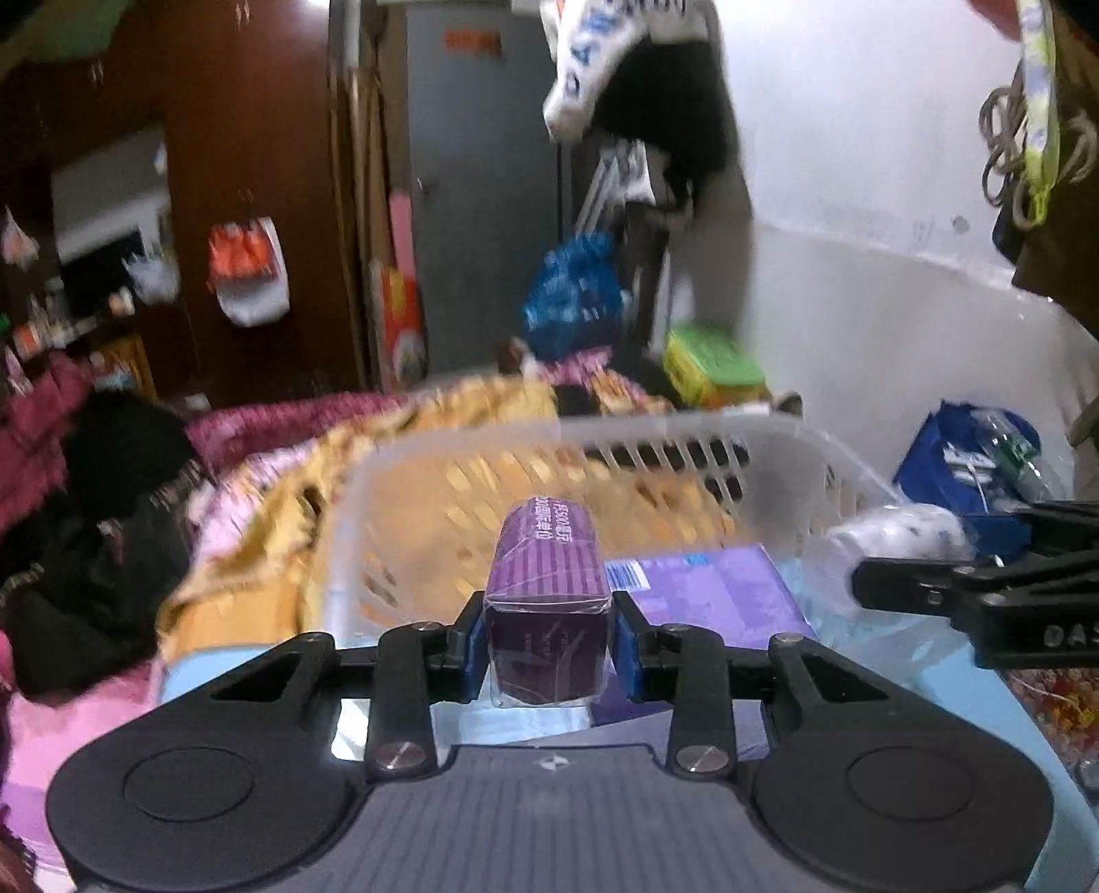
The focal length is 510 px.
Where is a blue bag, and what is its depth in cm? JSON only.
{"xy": [574, 308], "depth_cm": 141.8}
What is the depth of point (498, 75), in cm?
183.5
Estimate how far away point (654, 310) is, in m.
1.526
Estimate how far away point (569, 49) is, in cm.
78.8
